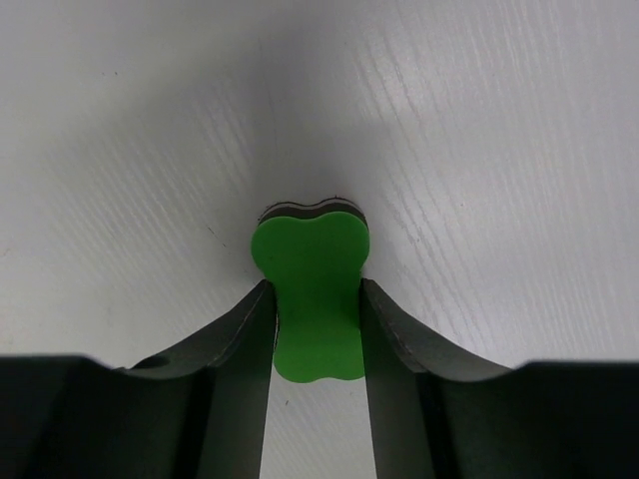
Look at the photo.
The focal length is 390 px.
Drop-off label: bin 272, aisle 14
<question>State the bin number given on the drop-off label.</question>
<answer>Bin 272</answer>
<question>Report the depth value at point column 164, row 118. Reply in plain English.</question>
<answer>The camera is 12.9 centimeters from point column 164, row 118.</answer>
<question>Along the viewing direction, how far away is the green eraser at pixel column 311, row 263? Reply in plain English.</question>
<answer>It's 13.4 centimeters away.</answer>
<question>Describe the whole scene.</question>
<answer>Two black gripper fingers reach in from the bottom of the picture and close on the sides of a green object with a narrowed middle. The object has a dark layer beneath its green top, and the pale surface around it is otherwise nearly bare.</answer>
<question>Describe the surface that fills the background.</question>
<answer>It is a plain, pale grey or whitish surface with faint streaks and a few small specks.</answer>
<question>Which lies at a shorter distance from the camera: point column 141, row 184 or point column 187, row 351? Reply in plain English.</question>
<answer>Closer: point column 187, row 351</answer>
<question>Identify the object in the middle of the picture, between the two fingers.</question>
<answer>It is a green, bone-shaped object with a dark layer underneath, which looks like an eraser.</answer>
